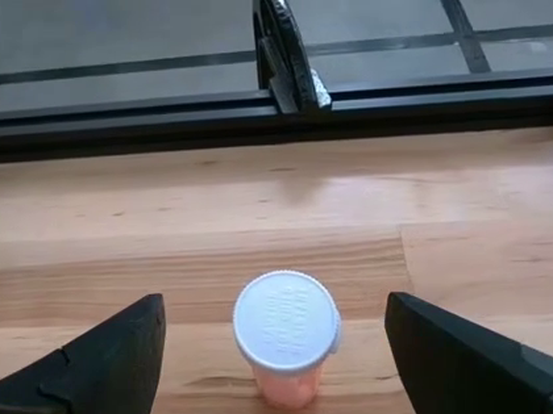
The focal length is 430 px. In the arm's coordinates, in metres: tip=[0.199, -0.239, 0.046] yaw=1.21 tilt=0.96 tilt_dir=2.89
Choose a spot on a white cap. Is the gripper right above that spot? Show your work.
White cap: pixel (287, 320)
Going straight down, the gripper lands at: (283, 309)
Offset right in the picture ≈ 0.000 m
Offset up in the picture ≈ -0.004 m
Picture right, in the arm's axes = (cos(yaw), sin(yaw)) = (cos(1.21), sin(1.21)) = (0.353, 0.936)
Picture up, in the arm's axes = (-sin(yaw), cos(yaw)) = (-0.936, 0.353)
Move = offset right · picture right + offset up · picture up = 0.000 · (0.353, 0.936) + (-0.004) · (-0.936, 0.353) = (0.004, -0.001) m
Goal = tip + move = (0.199, -0.239) + (0.004, -0.001) = (0.203, -0.240) m
Distance to move = √(0.004² + (-0.001)²) = 0.004 m
Lined up (within 0.02 m)? 0.004 < 0.02, so yes
